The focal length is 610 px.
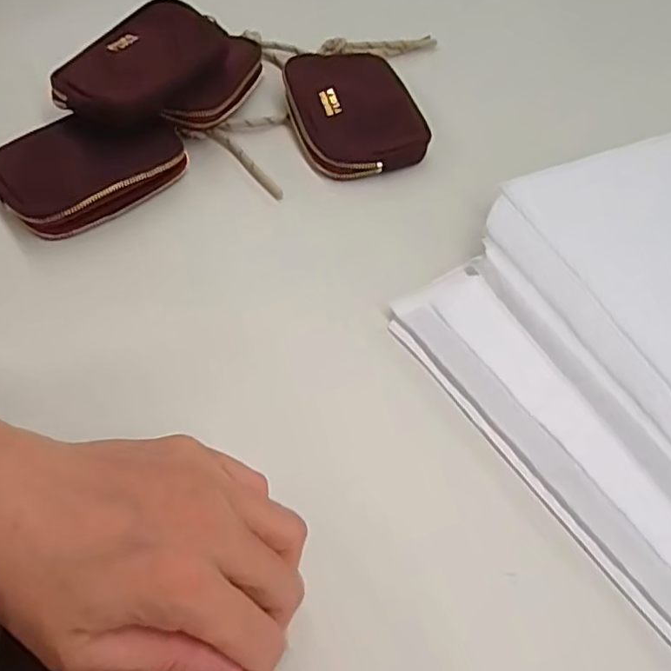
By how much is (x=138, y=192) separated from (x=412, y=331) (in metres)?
0.20

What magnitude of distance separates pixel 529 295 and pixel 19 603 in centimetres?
30.1

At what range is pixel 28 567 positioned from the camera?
7.82 inches

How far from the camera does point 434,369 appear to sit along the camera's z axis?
35.0cm

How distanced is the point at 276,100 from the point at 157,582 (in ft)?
1.22

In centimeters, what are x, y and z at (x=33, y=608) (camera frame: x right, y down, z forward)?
(-10.0, 9.0, 19.7)

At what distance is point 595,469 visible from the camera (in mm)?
317

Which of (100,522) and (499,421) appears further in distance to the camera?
(499,421)

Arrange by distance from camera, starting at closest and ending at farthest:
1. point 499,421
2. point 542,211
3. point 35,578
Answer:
point 35,578 → point 499,421 → point 542,211

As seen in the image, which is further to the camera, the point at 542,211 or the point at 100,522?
the point at 542,211

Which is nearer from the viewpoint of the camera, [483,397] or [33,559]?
[33,559]

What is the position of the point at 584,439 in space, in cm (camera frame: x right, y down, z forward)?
(12.8, 5.4, 32.4)

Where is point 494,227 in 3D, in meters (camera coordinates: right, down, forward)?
(0.099, -0.067, 0.389)

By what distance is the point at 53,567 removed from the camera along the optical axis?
19.9cm

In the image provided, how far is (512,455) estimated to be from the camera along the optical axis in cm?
32.7

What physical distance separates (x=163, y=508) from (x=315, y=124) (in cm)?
30.3

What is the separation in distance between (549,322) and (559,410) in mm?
55

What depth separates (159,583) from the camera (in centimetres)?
20.3

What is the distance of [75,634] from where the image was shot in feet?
0.65

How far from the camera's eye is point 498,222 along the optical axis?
39.2 centimetres

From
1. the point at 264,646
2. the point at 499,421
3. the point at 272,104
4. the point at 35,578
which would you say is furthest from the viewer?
the point at 272,104

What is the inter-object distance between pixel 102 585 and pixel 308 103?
350 mm

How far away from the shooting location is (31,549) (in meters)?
0.20
